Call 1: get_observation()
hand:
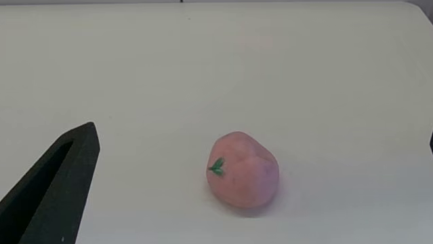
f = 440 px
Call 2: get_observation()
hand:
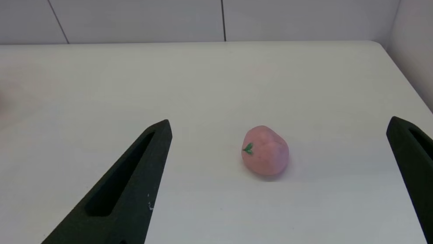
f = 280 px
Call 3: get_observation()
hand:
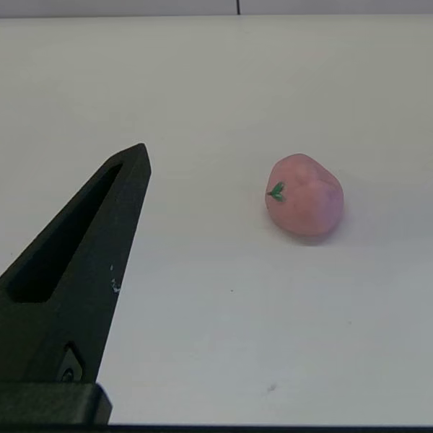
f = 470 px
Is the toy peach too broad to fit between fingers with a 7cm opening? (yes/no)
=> No.
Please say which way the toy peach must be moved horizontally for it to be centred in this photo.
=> left
